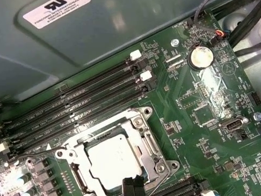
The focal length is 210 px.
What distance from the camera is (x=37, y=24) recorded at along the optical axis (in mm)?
100

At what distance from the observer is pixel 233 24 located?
0.22 m

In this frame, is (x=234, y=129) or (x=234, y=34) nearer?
(x=234, y=129)

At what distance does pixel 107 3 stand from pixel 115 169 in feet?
0.46

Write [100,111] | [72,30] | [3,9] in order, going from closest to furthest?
[3,9], [72,30], [100,111]

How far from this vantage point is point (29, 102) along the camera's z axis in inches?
8.08

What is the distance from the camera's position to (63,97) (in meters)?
0.20

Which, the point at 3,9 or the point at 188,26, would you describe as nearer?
the point at 3,9

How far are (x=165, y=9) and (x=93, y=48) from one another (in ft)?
0.21

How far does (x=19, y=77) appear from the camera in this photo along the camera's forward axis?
0.517ft

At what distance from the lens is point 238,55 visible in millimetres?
216

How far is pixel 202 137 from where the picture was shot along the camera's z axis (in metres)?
0.20

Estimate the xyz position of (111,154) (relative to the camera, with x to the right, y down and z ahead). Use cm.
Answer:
(-1.7, 5.1, 19.3)

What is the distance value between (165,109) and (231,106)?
5.9 cm

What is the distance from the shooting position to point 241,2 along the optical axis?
8.54 inches

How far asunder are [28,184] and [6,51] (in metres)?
0.15

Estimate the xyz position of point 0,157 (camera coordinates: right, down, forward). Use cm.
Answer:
(-13.0, 6.0, 20.4)
